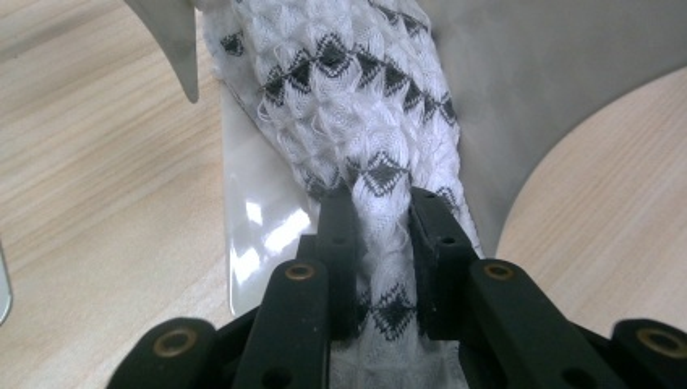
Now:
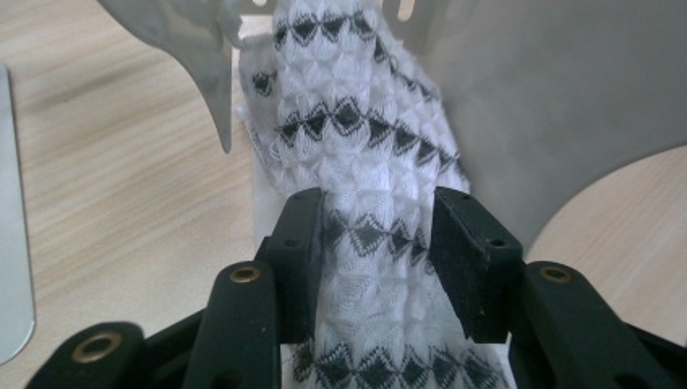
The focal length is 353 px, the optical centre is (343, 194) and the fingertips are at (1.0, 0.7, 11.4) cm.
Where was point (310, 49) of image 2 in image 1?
out of view
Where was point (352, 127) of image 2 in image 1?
[340, 66]
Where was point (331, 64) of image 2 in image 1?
[301, 4]
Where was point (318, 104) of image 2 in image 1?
[299, 52]
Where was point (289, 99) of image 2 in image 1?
[265, 54]
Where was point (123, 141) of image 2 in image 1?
[87, 99]
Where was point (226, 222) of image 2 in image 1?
[205, 182]
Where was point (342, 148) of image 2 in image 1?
[335, 91]
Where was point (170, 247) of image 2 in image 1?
[148, 210]
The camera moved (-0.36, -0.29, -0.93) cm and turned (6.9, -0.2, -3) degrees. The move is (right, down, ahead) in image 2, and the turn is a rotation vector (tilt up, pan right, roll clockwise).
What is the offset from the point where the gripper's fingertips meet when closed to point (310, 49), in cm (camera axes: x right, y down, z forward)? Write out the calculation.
In image 1: out of view, so can't triangulate
Estimated depth: about 12.4 cm
Right of the camera = (x - centre x) * depth / focal length = (310 - 343) * 12.4 / 353 = -1.2 cm
Down from the camera = (y - centre y) * depth / focal length = (49 - 194) * 12.4 / 353 = -5.1 cm
Offset = (right, down, depth) - fingertips = (-1.2, -5.1, 12.4) - (1.0, 0.7, 11.4) = (-2.2, -5.8, 1.0) cm
If I closed now, would that point be between the fingertips? no
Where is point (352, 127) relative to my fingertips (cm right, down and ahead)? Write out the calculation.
In image 1: (340, 66)
Lens distortion: small
Corrected for the turn = (340, 66) rotated by (-6.9, 0.2, 3) degrees = (347, 112)
Parallax in y = 112 - 127 = -15 px
Pixels from centre = 112 - 194 = -82 px
Depth = (focal length * move down - pixels from centre * move ahead) / parallax = (353 * (-0.29) - (-82) * (-0.93)) / (-15) = (-102.37 - 76.26) / (-15) = -178.63 / (-15) = 11.9 cm
Right of the camera = (x - centre x) * depth / focal length = (352 - 343) * 11.9 / 353 = 0.3 cm
Down from the camera = (y - centre y) * depth / focal length = (127 - 194) * 11.9 / 353 = -2.3 cm
Offset = (right, down, depth) - fingertips = (0.3, -2.3, 11.9) - (1.0, 0.7, 11.4) = (-0.7, -3.0, 0.5) cm
If I closed now, would that point be between the fingertips? no
